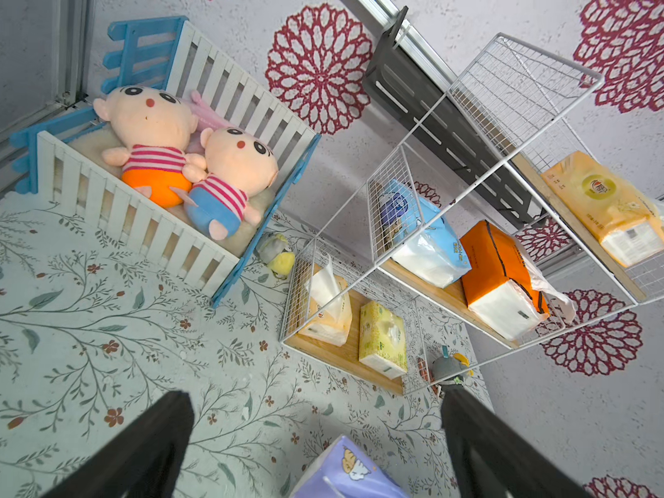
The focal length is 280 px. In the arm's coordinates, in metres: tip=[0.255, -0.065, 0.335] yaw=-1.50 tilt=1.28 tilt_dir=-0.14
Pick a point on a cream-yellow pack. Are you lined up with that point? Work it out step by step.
Cream-yellow pack: pixel (616, 211)
Where the gripper would land if lowered straight down: (139, 483)
Error right in the picture ≈ 0.331 m
Error up in the picture ≈ 0.215 m
Picture right, in the arm's axes = (cos(yaw), sin(yaw)) = (cos(-1.50), sin(-1.50)) = (0.071, -0.997)
Picture up, in the arm's axes = (-sin(yaw), cos(yaw)) = (0.997, 0.071)
Move = error right × picture right + error up × picture up = 0.331 × (0.071, -0.997) + 0.215 × (0.997, 0.071) = (0.238, -0.315) m
New position = tip + move = (0.255, -0.065) + (0.238, -0.315) = (0.493, -0.380) m
Distance to move = √(0.238² + (-0.315)²) = 0.395 m
Lined up (within 0.02 m)? 0.395 ≥ 0.02, so no
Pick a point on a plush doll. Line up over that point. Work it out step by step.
Plush doll: pixel (154, 121)
Where the gripper would land if lowered straight down: (139, 483)
Error right in the picture ≈ -0.151 m, after correcting for the viewing angle (in raw pixels, the point is right of the landing spot)
Error up in the picture ≈ 0.359 m
Picture right, in the arm's axes = (cos(yaw), sin(yaw)) = (cos(-1.50), sin(-1.50)) = (0.071, -0.997)
Picture up, in the arm's axes = (-sin(yaw), cos(yaw)) = (0.997, 0.071)
Move = error right × picture right + error up × picture up = -0.151 × (0.071, -0.997) + 0.359 × (0.997, 0.071) = (0.347, 0.176) m
New position = tip + move = (0.255, -0.065) + (0.347, 0.176) = (0.602, 0.111) m
Distance to move = √(0.347² + 0.176²) = 0.389 m
Lined up already (within 0.02 m)? 0.389 ≥ 0.02, so no
